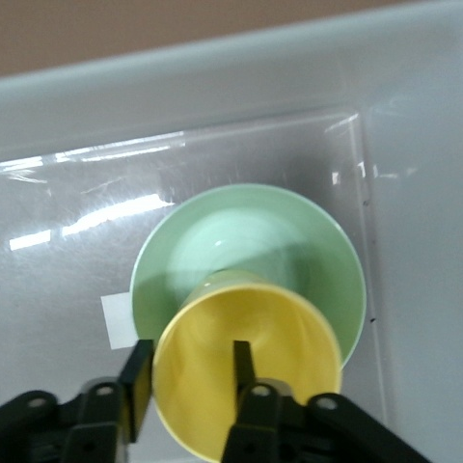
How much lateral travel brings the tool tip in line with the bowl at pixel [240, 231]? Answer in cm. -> 2.6 cm right.
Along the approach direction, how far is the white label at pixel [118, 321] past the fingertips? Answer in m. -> 0.072 m.
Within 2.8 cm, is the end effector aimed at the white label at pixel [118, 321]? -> No.
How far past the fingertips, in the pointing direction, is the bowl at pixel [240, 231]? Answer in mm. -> 69 mm.
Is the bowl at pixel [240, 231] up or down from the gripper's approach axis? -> Up.
